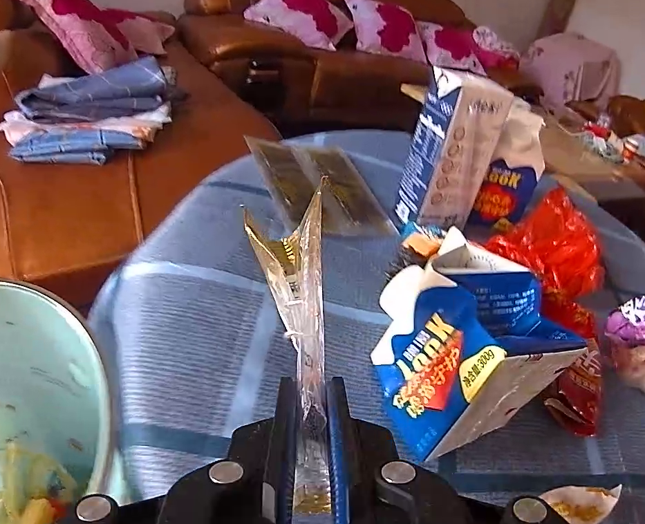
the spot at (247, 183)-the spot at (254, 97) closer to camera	The spot at (247, 183).
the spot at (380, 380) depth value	22.0 cm.
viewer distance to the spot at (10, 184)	65.4 cm.
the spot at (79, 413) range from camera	28.0 cm.
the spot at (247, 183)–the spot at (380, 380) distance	18.9 cm.
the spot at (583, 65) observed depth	282.7 cm.
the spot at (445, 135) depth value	28.8 cm.
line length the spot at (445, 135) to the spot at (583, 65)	366.6 cm.
